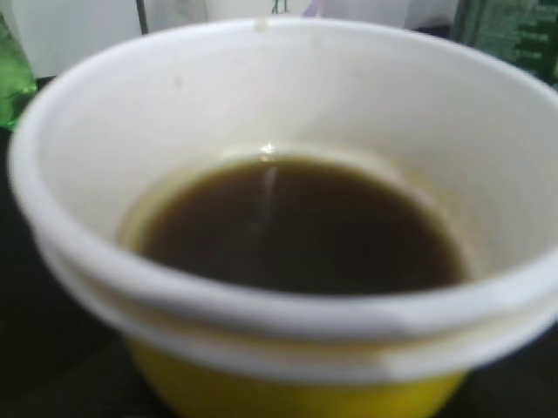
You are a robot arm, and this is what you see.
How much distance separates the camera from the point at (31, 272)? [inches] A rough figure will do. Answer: Approximately 5 inches
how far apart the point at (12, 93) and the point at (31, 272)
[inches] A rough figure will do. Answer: Approximately 4 inches
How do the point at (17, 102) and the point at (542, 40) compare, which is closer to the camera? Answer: The point at (542, 40)
